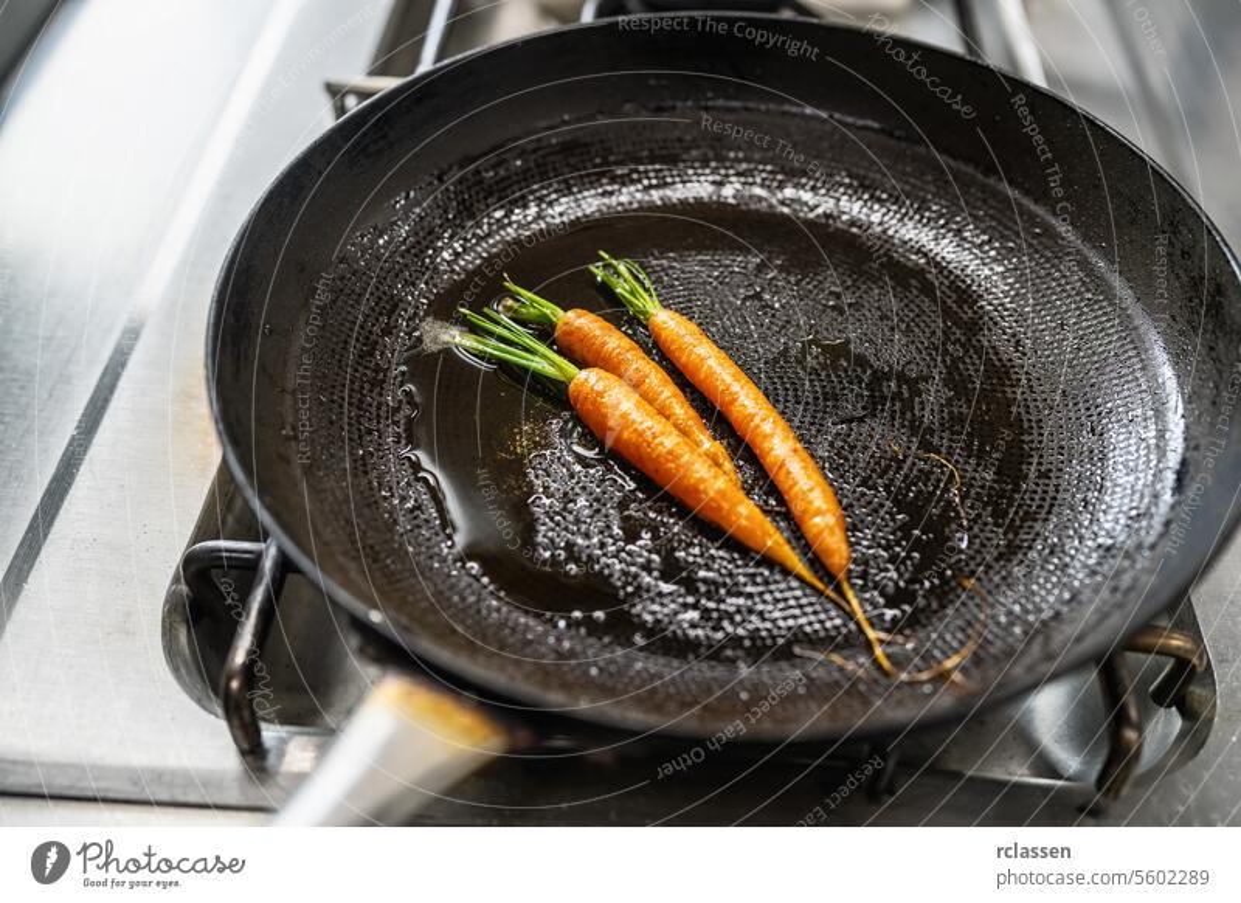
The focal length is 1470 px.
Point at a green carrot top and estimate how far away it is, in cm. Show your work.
Pixel: (511, 346)
Opposite edges: (461, 314), (576, 374)
Apparent size = sqrt((576 - 461)^2 + (374 - 314)^2) = 130 px
Real size ≈ 4.1 cm
Depth = focal length * real size / apparent size = 1470 * 4.1 / 130 = 46.4 cm
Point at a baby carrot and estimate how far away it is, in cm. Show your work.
Pixel: (746, 425)
Opposite edges: (601, 252), (892, 671)
Apparent size = sqrt((892 - 601)^2 + (671 - 252)^2) = 510 px
Real size ≈ 15.6 cm
Depth = focal length * real size / apparent size = 1470 * 15.6 / 510 = 45.0 cm
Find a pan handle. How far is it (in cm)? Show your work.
Pixel: (397, 756)
Opposite edges: (276, 821), (481, 709)
Apparent size = sqrt((481 - 276)^2 + (821 - 709)^2) = 234 px
Real size ≈ 6.2 cm
Depth = focal length * real size / apparent size = 1470 * 6.2 / 234 = 38.9 cm
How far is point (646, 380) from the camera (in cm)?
46.0
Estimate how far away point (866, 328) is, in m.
0.48
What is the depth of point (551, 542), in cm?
42.3
